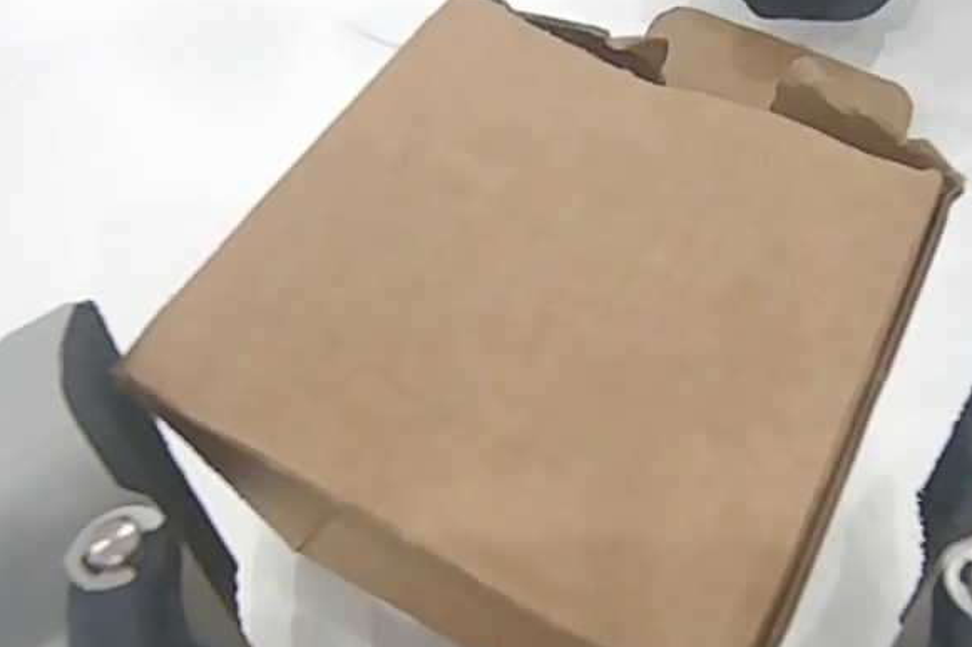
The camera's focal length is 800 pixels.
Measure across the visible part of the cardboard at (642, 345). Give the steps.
True size: about 8.1 cm
Edge pixels: (305, 154), (846, 460)
Apparent size = sqrt((846 - 305)^2 + (460 - 154)^2) = 622 px
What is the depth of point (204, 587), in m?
0.08
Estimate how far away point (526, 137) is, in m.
0.11
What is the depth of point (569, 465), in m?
0.09
